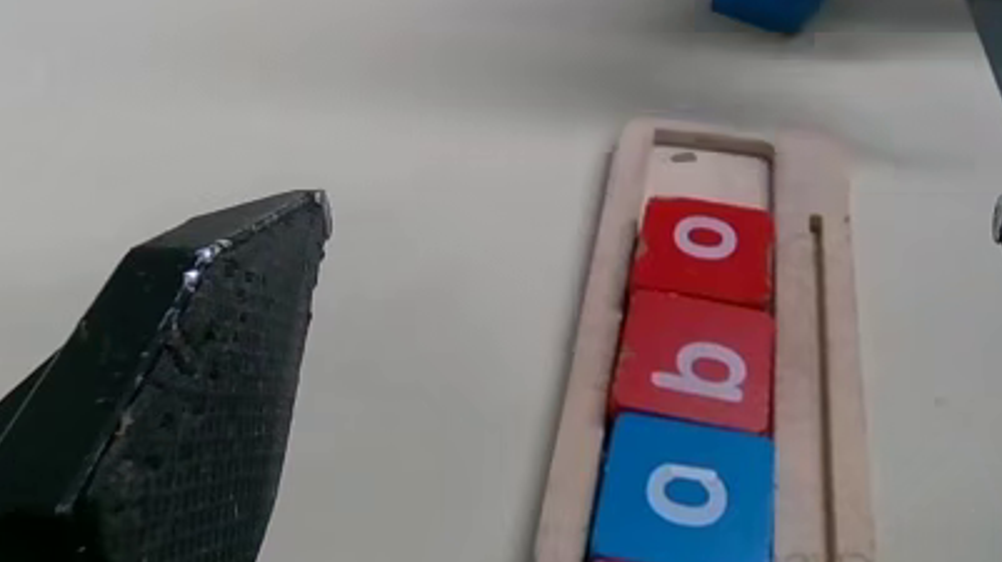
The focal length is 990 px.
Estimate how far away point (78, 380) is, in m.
0.064
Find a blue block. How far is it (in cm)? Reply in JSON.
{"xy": [688, 490], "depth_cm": 18.2}
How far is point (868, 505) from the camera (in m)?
0.190
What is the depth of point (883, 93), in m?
0.303
